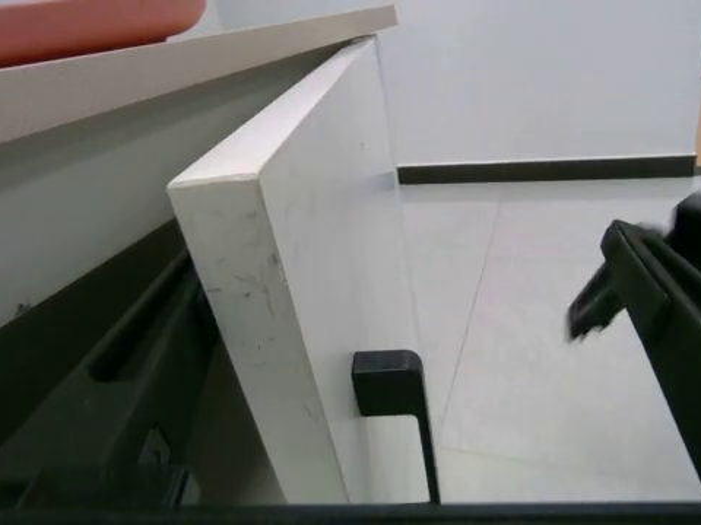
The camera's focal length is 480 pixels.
**Question:** What depth does the camera see pixel <679, 349> at?
**Answer:** 8.5cm

**Question:** Need the closer of pixel <447, 175> and pixel <637, 263> to the camera.
**Answer:** pixel <637, 263>

**Question:** From this vantage point, how far off is pixel <456, 429>?
**Answer:** 91.9cm

**Question:** Less than 230cm between the lens and pixel <561, 372>? Return a boolean.
**Answer:** true

**Question:** Checking: how far is pixel <456, 429> from pixel <561, 372>?
**Answer:** 26.1cm

**Question:** Could you check which is nearer to the camera, pixel <446, 397> or pixel <488, 451>?
**Answer:** pixel <488, 451>

**Question:** how far is it pixel <637, 263> to pixel <679, 349>
**Answer:** 2.2cm

**Question:** I'd like to know the distance between pixel <488, 451> and pixel <447, 175>.
**Answer:** 106.5cm

